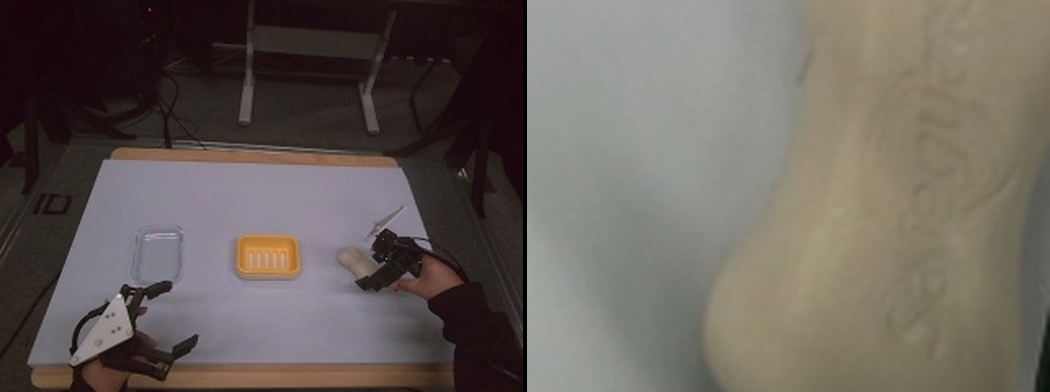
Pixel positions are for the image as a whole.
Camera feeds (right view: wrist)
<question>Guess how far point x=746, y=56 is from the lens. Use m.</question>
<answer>0.155 meters</answer>
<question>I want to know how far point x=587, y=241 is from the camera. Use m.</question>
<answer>0.150 meters</answer>
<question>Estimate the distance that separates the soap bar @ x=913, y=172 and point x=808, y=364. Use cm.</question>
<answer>3.3 centimeters</answer>
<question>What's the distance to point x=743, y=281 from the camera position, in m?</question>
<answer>0.129 meters</answer>
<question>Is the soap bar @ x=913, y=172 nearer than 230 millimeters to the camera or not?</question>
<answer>Yes</answer>
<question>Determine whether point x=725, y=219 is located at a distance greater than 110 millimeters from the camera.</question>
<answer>Yes</answer>
